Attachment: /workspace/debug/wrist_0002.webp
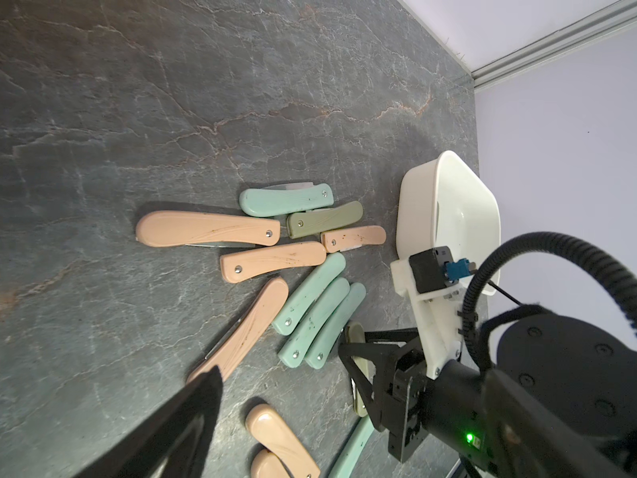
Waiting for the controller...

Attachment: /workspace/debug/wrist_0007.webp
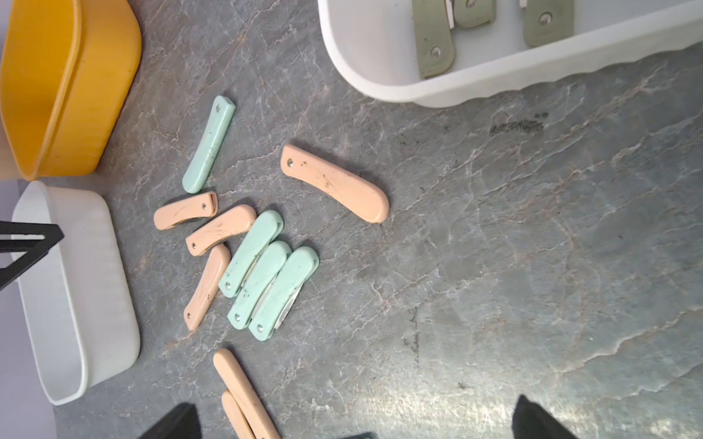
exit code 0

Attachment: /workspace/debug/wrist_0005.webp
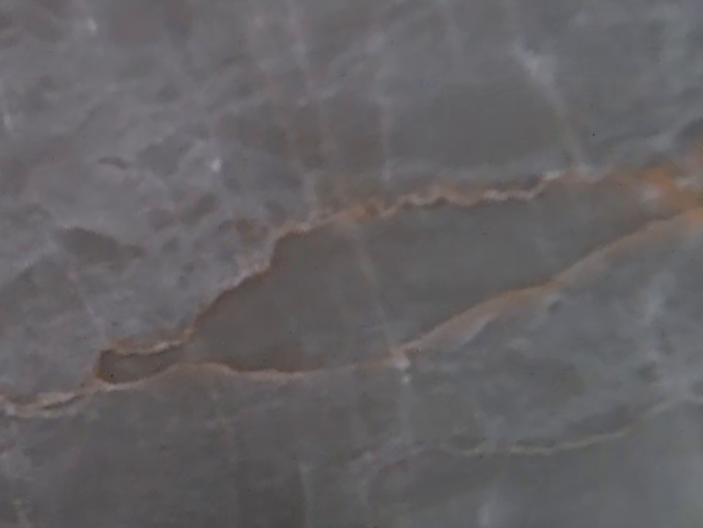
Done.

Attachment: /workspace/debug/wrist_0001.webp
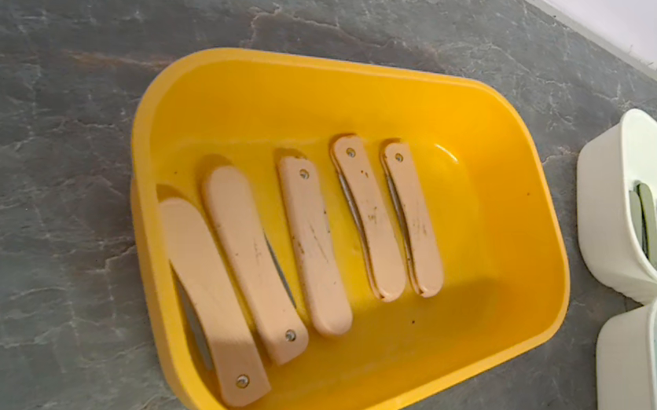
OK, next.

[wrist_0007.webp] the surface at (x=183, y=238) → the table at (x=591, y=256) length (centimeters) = 34.8
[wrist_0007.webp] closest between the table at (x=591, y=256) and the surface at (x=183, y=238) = table at (x=591, y=256)
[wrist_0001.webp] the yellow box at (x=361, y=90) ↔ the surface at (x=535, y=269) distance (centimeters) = 16.2
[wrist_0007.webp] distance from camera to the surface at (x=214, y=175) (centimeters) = 31.4
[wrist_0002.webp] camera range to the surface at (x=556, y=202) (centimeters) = 52.0
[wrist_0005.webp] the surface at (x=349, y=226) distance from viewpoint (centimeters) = 8.6
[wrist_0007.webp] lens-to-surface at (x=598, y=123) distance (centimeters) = 16.5
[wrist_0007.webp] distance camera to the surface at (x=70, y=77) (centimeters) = 31.4
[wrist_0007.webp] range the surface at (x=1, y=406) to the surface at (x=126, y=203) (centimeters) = 49.0
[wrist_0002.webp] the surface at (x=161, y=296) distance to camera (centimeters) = 19.1
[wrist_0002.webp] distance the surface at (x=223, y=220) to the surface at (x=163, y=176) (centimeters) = 4.7
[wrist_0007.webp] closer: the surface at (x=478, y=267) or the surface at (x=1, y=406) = surface at (x=478, y=267)
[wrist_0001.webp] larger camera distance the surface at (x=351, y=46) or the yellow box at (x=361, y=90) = surface at (x=351, y=46)
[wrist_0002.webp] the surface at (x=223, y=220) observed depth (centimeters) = 20.9
